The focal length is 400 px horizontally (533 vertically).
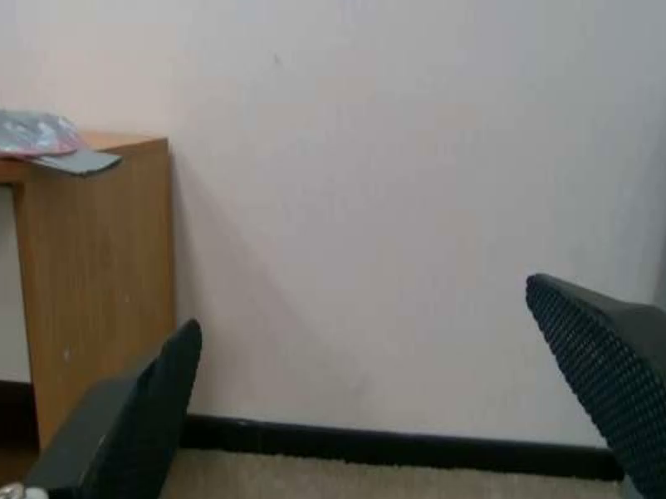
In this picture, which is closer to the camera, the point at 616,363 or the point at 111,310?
the point at 616,363

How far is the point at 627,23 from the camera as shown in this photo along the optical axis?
0.59m

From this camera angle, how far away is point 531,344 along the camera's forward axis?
70.6 centimetres

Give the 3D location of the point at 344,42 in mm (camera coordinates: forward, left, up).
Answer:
(622, -18, 241)

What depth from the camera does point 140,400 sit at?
91mm

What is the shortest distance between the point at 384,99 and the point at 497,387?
435 mm

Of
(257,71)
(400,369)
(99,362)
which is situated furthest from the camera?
(400,369)

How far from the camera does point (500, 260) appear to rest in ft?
2.23

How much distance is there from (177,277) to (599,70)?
2.415 ft

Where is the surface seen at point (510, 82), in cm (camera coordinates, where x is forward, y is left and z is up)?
(62.1, -27.7, 19.6)

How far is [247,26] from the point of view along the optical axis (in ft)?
2.05

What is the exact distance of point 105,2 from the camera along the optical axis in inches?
24.65

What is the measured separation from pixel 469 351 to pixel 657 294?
32.3cm

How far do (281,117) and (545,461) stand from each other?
67.0 centimetres

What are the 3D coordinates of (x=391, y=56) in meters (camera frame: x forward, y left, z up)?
(0.622, -0.091, 0.226)

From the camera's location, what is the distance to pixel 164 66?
642 mm

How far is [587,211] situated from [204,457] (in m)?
0.75

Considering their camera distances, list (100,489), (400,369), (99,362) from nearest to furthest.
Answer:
1. (100,489)
2. (99,362)
3. (400,369)

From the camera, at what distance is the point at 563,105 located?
24.55 inches

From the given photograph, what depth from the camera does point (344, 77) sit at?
632 mm

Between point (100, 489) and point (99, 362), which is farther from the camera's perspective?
point (99, 362)

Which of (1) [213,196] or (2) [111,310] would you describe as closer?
(2) [111,310]

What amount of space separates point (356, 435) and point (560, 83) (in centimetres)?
56.7
